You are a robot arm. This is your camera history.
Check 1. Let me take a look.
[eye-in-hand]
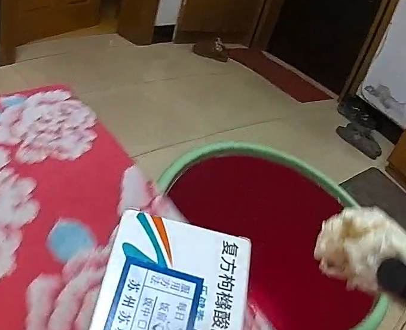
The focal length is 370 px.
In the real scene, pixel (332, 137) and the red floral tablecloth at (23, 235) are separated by 6 feet, point to point.
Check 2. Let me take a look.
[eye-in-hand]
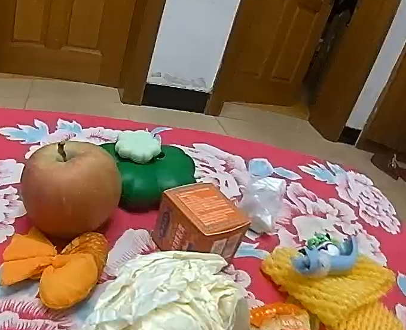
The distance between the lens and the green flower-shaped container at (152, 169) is 1 foot.
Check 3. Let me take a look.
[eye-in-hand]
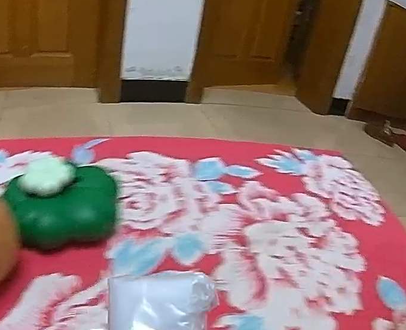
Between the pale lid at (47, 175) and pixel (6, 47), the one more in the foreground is the pale lid at (47, 175).
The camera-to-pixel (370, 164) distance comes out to 6 feet.
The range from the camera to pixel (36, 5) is 5 feet.
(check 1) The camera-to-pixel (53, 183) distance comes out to 1 foot.
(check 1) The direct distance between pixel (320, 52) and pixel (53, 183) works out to 9 feet.
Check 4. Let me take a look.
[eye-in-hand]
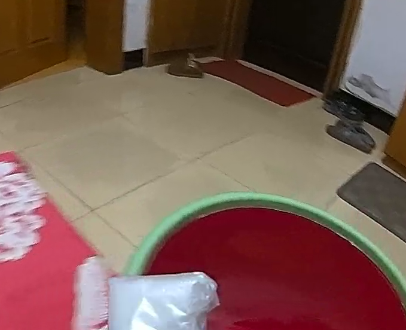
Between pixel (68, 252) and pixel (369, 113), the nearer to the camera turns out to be pixel (68, 252).
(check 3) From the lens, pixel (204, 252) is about 1 foot away.
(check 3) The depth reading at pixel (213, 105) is 7 feet.
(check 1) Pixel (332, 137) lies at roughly 6 feet from the camera.
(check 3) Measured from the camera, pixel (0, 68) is 6 feet away.
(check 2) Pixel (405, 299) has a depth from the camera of 1 foot.
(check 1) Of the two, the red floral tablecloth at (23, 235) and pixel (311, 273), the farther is pixel (311, 273).
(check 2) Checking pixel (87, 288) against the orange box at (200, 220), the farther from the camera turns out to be the orange box at (200, 220).
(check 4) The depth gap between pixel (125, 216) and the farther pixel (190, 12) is 4 feet.
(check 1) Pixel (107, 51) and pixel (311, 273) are 6 feet apart.
